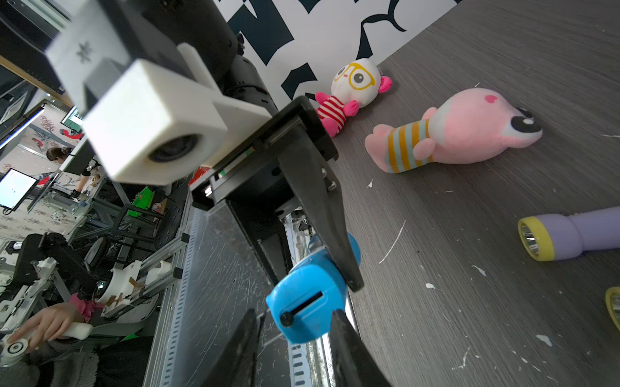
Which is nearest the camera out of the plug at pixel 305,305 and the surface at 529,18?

plug at pixel 305,305

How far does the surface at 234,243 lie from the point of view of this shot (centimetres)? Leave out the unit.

13.6

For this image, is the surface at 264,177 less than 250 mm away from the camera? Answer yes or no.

Yes

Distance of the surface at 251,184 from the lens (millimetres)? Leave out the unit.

142

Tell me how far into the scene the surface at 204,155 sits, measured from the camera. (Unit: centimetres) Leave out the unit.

10.0

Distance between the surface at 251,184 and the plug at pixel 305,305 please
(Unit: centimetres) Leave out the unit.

7.6

